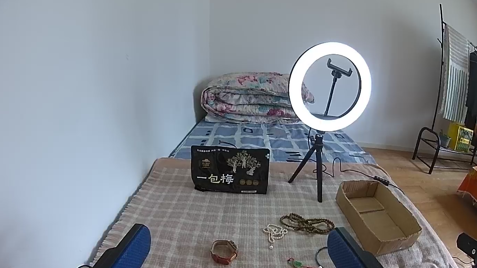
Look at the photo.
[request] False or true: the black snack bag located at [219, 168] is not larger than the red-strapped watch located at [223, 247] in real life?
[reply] False
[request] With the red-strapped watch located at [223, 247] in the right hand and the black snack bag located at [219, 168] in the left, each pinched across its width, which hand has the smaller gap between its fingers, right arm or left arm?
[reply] Right arm
